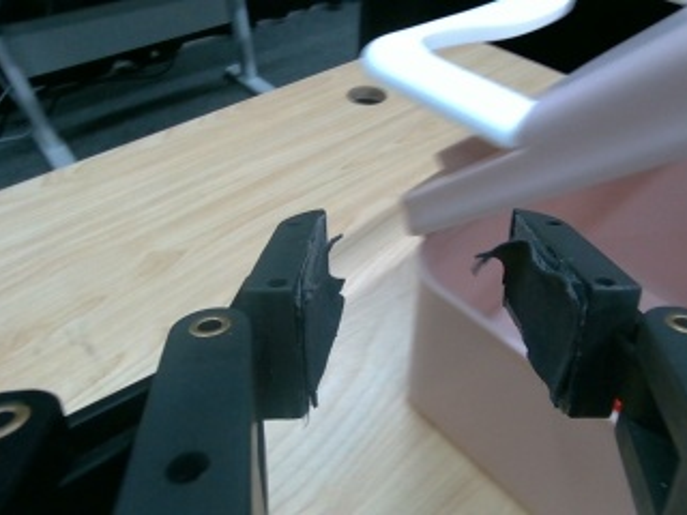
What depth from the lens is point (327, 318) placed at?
0.098 m

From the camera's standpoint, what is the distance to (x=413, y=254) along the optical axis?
0.388m

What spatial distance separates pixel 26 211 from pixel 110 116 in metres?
1.551

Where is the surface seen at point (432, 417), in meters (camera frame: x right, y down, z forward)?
(0.054, 0.097, 0.277)

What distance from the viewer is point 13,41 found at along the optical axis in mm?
1392

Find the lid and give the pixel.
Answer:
[660, 97]

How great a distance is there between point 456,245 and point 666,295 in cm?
20.8

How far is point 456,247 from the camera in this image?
25.1 centimetres

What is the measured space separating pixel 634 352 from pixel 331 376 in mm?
256

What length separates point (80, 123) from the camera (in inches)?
69.47

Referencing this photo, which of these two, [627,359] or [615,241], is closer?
[627,359]

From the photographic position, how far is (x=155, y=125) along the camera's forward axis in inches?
68.78

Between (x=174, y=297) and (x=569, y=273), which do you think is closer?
(x=569, y=273)

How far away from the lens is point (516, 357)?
18.1cm

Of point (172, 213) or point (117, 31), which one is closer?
point (172, 213)

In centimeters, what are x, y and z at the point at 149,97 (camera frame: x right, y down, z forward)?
(-75.1, -62.4, 188.3)

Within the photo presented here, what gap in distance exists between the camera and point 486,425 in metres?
0.232

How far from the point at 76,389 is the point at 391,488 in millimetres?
210
